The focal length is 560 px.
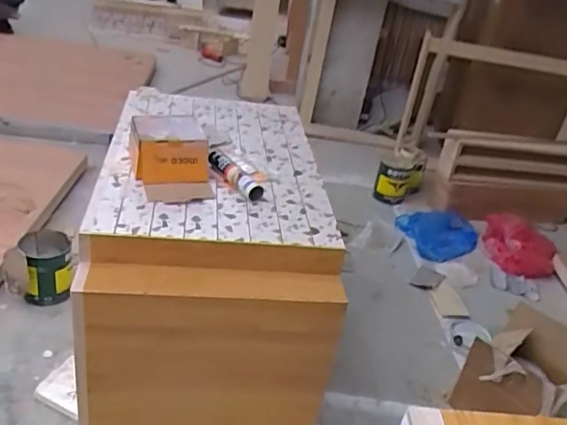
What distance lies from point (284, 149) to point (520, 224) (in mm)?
1288

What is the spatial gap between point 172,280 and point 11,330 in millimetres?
737

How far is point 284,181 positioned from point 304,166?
10.2 cm

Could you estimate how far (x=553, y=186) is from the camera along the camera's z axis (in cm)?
257.4

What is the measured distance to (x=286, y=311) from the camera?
125.0 centimetres

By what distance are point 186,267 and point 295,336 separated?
29.6 cm

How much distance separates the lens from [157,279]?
4.192 ft

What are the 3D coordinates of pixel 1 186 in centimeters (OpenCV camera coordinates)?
(-113.2, -10.3, 225.7)

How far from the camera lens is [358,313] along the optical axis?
215.1 cm

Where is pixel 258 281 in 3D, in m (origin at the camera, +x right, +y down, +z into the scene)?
(-0.056, 0.158, 1.280)

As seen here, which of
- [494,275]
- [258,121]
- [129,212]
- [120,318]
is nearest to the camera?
[120,318]

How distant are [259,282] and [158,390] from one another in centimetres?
35.9

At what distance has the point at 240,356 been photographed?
1.303 metres

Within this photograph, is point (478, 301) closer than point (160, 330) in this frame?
No

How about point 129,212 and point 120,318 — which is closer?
point 120,318

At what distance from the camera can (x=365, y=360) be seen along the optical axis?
2040mm

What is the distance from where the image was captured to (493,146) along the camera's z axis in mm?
2534

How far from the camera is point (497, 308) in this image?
223.5 centimetres

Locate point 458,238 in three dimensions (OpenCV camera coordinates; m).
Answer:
(0.776, 0.114, 2.496)

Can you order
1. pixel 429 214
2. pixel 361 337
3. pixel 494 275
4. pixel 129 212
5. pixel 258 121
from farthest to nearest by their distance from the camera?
pixel 429 214 → pixel 494 275 → pixel 361 337 → pixel 258 121 → pixel 129 212

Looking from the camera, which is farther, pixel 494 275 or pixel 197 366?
pixel 494 275

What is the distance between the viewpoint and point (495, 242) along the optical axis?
2415 millimetres

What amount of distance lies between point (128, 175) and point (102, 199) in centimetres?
10.6
